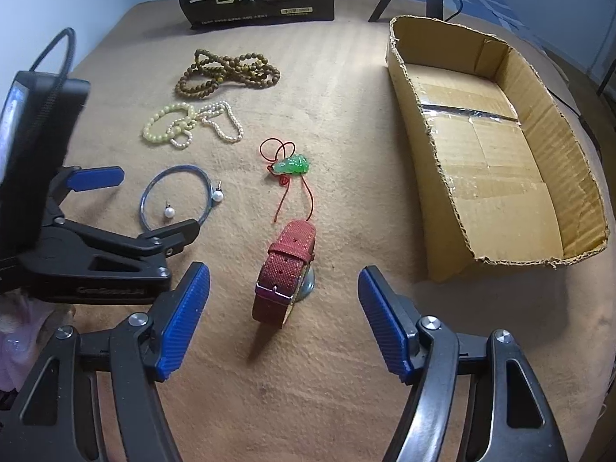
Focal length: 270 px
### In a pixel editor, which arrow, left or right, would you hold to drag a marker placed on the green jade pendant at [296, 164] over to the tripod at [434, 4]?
Right

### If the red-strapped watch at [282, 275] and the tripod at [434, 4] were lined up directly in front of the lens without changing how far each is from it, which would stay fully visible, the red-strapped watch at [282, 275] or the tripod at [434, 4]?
The red-strapped watch

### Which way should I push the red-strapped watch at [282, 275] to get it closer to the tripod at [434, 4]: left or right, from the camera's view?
Right

